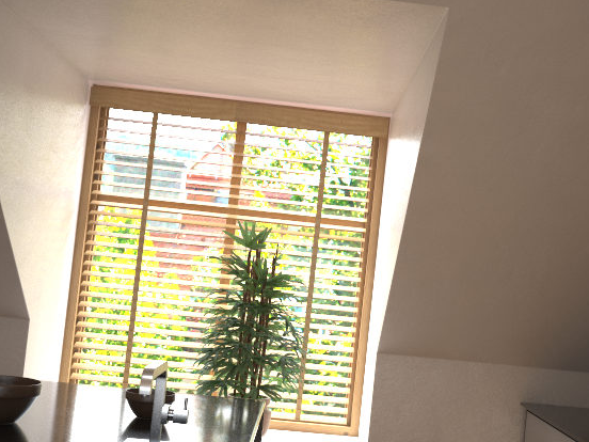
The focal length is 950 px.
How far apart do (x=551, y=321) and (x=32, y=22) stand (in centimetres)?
229

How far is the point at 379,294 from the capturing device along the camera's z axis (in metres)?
4.19

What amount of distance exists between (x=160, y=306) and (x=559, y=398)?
1.96m

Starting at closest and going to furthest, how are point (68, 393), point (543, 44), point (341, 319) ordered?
point (543, 44) → point (68, 393) → point (341, 319)

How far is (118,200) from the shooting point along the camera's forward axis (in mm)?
4719

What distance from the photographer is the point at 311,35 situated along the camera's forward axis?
127 inches

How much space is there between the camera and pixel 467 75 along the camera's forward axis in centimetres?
289

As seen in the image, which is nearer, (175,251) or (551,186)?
(551,186)

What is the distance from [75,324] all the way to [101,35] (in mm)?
1607

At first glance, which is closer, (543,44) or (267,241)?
(543,44)

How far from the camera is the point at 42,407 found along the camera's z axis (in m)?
2.84

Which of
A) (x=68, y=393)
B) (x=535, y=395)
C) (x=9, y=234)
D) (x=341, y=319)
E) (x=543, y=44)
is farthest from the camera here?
(x=341, y=319)

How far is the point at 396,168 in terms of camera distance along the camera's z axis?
13.0 ft

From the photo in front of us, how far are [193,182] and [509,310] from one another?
1.71 m

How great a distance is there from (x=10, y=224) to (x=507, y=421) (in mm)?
2168

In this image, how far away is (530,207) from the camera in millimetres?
3280

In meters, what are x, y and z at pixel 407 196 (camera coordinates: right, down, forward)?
(0.40, -0.09, 3.38)

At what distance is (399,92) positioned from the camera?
4024mm

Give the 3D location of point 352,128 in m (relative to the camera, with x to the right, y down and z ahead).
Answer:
(0.28, -0.45, 4.58)

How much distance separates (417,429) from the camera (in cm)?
398

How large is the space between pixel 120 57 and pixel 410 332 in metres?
1.65

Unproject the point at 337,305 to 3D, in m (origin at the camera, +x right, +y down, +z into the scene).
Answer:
(0.22, 0.42, 4.68)

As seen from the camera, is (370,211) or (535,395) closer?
(535,395)
